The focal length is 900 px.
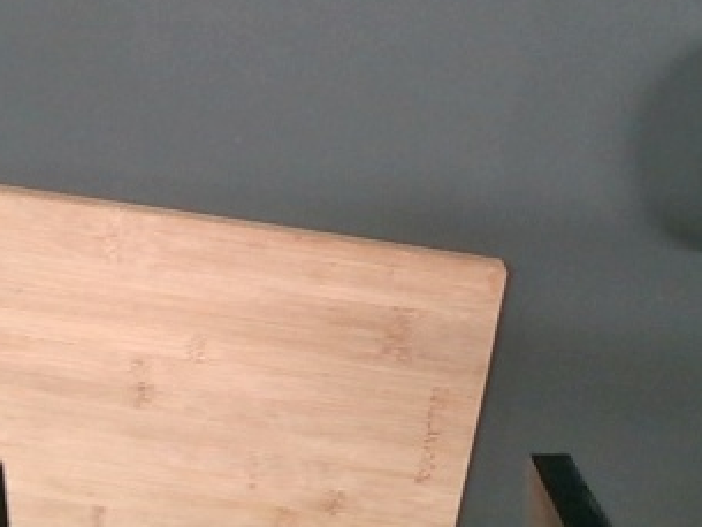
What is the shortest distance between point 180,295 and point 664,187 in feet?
0.991

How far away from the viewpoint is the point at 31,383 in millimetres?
574

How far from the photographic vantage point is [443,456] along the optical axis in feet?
1.920

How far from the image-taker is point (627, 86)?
1.717 ft

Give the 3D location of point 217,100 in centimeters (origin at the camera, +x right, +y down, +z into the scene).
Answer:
(-8.0, -9.8, 52.7)

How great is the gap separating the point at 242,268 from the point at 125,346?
0.092 meters

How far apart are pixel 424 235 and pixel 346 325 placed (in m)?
0.073

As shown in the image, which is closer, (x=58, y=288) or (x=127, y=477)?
(x=58, y=288)

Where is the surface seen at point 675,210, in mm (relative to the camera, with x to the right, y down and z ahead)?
(197, -33, 547)

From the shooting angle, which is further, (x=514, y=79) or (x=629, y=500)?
(x=629, y=500)

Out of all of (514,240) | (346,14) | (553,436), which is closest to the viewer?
(346,14)

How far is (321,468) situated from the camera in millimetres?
589

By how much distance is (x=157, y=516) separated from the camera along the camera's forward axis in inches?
23.73

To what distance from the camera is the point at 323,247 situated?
543 millimetres

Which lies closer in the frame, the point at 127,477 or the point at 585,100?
the point at 585,100

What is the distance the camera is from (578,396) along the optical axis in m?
0.585

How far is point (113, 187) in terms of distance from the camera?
0.544 metres

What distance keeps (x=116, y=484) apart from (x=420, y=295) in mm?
237

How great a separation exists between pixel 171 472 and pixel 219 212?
0.579 feet

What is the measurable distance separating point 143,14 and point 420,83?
168 millimetres

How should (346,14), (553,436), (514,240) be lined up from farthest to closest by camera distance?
(553,436)
(514,240)
(346,14)

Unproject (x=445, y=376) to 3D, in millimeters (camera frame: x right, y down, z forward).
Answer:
(58, 69, 567)

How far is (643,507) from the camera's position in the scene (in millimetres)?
608
